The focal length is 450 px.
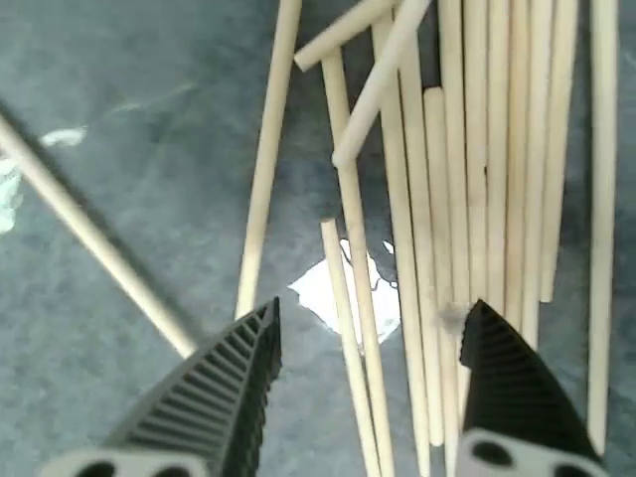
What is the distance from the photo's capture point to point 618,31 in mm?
108

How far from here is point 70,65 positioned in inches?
4.30

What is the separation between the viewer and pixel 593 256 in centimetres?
14.2

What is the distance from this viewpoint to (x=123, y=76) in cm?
11.2

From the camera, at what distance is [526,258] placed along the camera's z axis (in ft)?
0.469

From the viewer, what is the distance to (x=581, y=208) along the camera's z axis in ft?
0.447

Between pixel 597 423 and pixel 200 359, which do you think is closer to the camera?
pixel 200 359

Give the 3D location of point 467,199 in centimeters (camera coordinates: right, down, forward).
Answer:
(4.7, -1.0, 13.5)

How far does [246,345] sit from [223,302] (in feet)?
0.133

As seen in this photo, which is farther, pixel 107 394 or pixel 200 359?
pixel 107 394

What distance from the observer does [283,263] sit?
0.140m

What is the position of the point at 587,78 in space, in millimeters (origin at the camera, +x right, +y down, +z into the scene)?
(72, -40, 117)

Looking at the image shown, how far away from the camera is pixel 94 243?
5.21 inches

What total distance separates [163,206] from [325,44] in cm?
6.3

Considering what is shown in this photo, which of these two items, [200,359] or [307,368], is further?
[307,368]

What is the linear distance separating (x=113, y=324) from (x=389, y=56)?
11.7cm

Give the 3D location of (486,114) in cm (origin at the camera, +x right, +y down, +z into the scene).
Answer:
(4.8, -3.2, 12.3)

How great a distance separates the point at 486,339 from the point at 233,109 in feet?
0.282

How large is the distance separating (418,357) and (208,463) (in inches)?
3.92

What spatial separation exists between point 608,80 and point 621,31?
12 mm

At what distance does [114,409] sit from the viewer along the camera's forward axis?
16.7 cm
